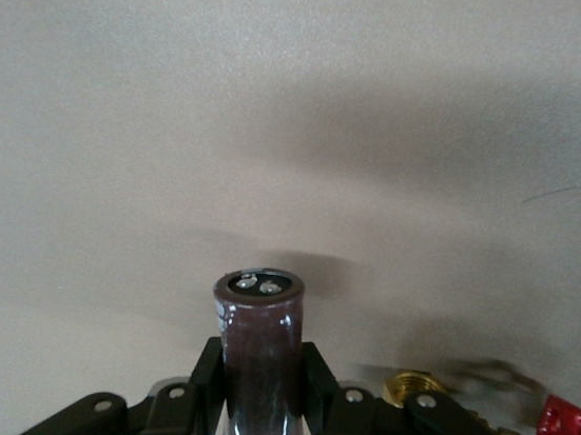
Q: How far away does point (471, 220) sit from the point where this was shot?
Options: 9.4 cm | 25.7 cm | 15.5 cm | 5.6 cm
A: 15.5 cm
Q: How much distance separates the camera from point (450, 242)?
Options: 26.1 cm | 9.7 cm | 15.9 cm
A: 15.9 cm
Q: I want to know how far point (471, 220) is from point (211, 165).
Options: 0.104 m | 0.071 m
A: 0.104 m
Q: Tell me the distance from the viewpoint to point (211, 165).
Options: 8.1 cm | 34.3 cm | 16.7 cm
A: 16.7 cm
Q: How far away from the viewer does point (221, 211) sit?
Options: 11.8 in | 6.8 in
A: 6.8 in
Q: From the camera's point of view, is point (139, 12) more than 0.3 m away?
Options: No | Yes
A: No
